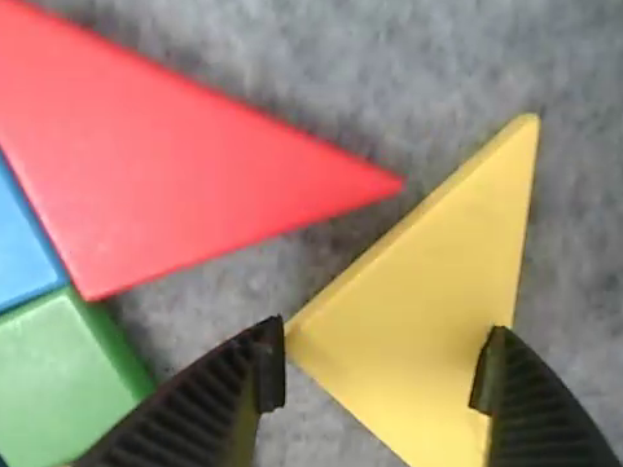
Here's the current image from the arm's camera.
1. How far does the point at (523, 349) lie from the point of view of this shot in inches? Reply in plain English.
Its depth is about 4.3 inches.
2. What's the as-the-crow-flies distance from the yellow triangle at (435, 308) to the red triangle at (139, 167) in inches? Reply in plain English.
roughly 2.6 inches
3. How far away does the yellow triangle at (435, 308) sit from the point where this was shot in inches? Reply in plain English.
About 4.8 inches.
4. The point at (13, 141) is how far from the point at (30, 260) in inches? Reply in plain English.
It's about 0.9 inches.
